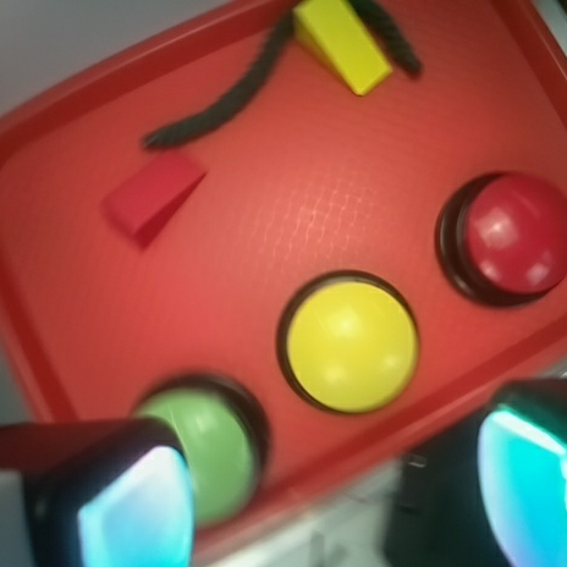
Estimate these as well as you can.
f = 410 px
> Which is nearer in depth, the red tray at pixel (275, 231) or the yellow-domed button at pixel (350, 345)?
Going with the yellow-domed button.
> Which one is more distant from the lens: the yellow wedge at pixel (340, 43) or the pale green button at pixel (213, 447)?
the yellow wedge
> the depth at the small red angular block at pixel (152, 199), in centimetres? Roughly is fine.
That's 25cm.
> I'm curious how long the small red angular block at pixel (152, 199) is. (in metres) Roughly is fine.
It comes to about 0.06m.
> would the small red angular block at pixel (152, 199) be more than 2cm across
yes
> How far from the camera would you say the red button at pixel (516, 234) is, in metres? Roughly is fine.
Close to 0.23m.
